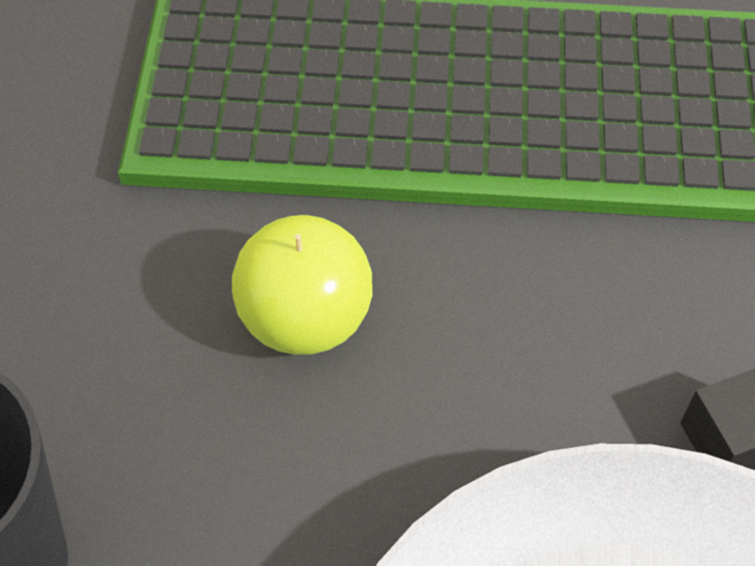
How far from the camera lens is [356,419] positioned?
556mm

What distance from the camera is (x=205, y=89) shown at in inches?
24.97

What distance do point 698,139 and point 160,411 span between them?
292mm

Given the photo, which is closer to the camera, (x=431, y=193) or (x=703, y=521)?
(x=703, y=521)

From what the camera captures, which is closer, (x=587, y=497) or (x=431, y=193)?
(x=587, y=497)

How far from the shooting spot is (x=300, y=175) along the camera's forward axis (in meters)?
0.609

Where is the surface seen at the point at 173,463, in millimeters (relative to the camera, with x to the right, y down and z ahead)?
(-89, 79, 544)

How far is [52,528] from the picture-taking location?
0.473 metres

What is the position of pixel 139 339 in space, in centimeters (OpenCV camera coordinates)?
(-11.0, 2.6, 57.7)

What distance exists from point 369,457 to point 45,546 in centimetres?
14.5

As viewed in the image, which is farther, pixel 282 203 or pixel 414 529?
pixel 282 203

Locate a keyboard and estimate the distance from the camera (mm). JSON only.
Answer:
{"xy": [451, 104], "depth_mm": 634}

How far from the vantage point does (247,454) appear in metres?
0.547

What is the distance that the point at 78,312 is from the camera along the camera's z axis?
0.584m

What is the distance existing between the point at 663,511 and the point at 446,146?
210mm

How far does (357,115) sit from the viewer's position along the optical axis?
62.6 centimetres

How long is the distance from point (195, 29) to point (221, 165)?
3.51 inches

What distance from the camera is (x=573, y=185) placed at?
60.7 cm
